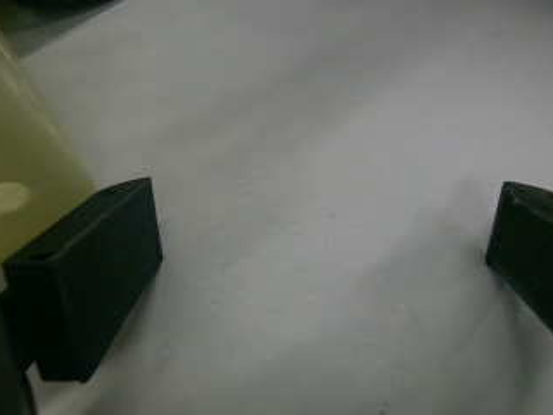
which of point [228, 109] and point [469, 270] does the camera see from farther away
My answer is point [228, 109].

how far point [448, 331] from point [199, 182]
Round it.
My estimate is 3 in.

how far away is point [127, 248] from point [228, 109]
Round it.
2 in or so.

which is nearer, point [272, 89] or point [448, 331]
point [448, 331]

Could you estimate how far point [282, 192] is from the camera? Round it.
Looks like 4 in.

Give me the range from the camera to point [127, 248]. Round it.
About 3 in.

